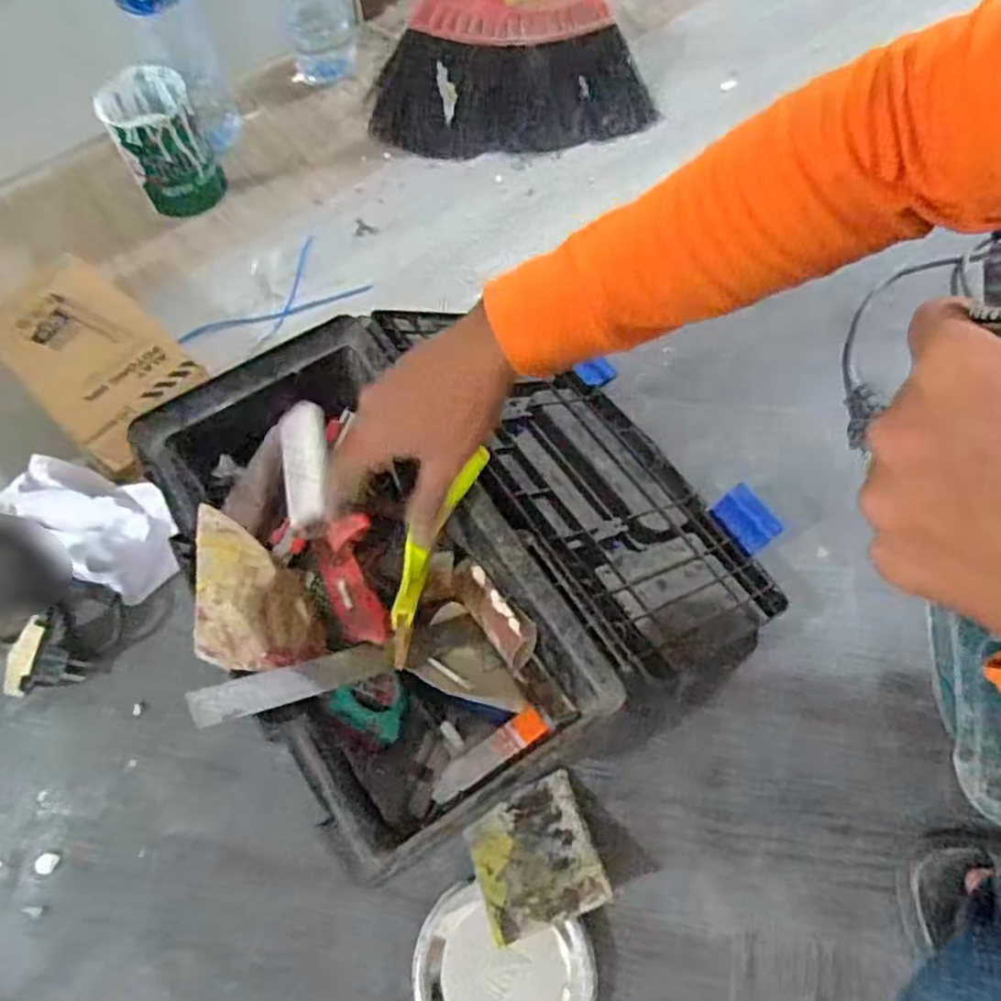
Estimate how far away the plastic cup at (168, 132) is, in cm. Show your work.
Endpoints: (122, 70), (208, 210)
True size ~ 19.1 cm
Size in pixels = sqrt((208 - 122)**2 + (210 - 70)**2) = 164 px
Focal length ~ 720 px
Depth = focal length * true size / size in pixels = 720 * 19.1 / 164 = 83.9 cm
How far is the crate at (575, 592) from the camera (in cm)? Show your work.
Endpoints: (194, 700), (663, 451)
True size ~ 44.0 cm
Size in pixels = sqrt((663 - 194)**2 + (700 - 451)**2) = 531 px
Depth = focal length * true size / size in pixels = 720 * 44.0 / 531 = 59.7 cm
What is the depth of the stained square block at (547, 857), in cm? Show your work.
Endpoints: (526, 787), (576, 917)
True size ~ 10.4 cm
Size in pixels = sqrt((576 - 526)**2 + (917 - 787)**2) = 139 px
Depth = focal length * true size / size in pixels = 720 * 10.4 / 139 = 53.9 cm
